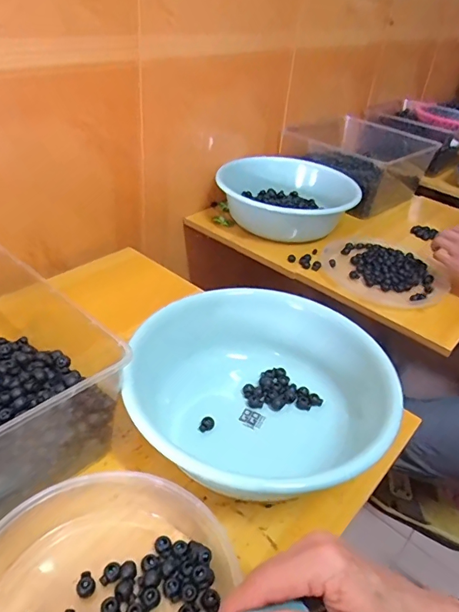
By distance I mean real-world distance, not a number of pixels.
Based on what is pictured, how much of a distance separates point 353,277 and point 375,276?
0.134 feet

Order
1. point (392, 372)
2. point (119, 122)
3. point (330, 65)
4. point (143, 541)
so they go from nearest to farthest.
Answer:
point (143, 541)
point (392, 372)
point (119, 122)
point (330, 65)

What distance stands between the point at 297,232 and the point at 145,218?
302 millimetres

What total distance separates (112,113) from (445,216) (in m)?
0.909

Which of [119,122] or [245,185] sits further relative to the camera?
[245,185]

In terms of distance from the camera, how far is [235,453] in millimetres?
536

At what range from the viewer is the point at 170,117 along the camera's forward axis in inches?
35.70

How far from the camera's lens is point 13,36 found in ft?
2.019

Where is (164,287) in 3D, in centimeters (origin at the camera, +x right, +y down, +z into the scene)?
(-10.6, -3.0, 75.0)

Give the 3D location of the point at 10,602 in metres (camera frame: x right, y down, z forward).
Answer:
(-0.185, 0.250, 0.389)

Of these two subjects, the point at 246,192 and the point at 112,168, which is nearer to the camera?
the point at 112,168

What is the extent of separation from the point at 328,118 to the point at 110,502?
4.053 feet

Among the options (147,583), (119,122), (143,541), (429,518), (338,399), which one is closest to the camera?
(147,583)

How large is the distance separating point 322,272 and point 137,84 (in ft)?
1.486

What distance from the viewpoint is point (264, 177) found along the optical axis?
3.484ft

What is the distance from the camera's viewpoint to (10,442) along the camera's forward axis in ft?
1.459

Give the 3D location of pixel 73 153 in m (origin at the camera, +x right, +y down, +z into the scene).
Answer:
(-0.254, -0.248, 0.748)

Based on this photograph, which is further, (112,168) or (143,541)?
(112,168)

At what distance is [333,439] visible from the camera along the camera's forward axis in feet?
1.859

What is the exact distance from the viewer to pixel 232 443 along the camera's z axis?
1.783 ft

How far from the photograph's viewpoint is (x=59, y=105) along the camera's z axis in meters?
0.700

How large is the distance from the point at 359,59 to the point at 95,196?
78.3 centimetres

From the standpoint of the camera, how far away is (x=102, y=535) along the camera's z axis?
0.438 metres
